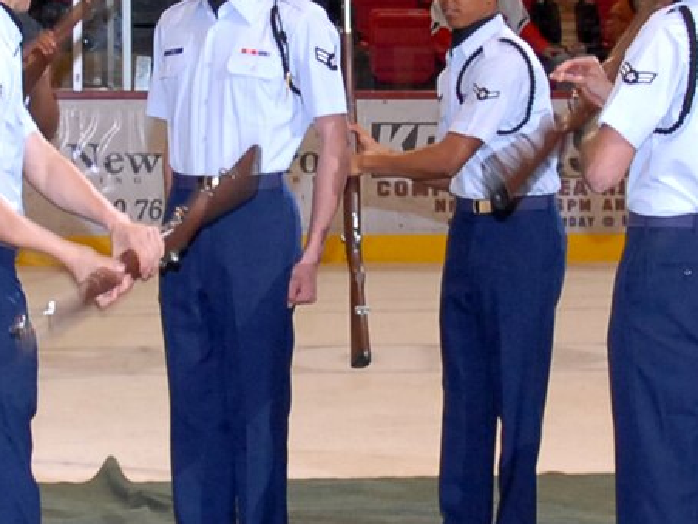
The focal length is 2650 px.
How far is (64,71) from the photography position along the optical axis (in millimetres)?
15189

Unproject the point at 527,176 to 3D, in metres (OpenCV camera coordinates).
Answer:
(0.41, -0.19, 6.06)

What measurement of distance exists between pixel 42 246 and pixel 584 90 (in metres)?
1.52

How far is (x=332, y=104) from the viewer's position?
6167mm

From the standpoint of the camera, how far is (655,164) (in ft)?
17.4

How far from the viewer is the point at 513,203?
6.69 m

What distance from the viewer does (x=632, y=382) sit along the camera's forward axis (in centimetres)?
533

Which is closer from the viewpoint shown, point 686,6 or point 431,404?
point 686,6

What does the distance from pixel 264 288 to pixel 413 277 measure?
29.2 ft

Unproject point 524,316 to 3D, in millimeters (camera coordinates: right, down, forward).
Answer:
(448, 138, 6804)

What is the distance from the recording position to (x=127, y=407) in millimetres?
9897

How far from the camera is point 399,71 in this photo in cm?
1560

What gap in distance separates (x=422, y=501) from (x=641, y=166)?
2.72 metres

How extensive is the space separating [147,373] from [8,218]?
5.94 metres

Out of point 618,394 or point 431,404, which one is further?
point 431,404

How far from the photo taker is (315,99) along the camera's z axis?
6.18 metres

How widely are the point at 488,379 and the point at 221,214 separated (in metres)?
1.26

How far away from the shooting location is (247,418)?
609cm

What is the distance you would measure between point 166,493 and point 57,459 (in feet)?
3.07

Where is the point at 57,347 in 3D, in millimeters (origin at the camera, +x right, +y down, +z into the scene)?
(-1267, 370, 11475)
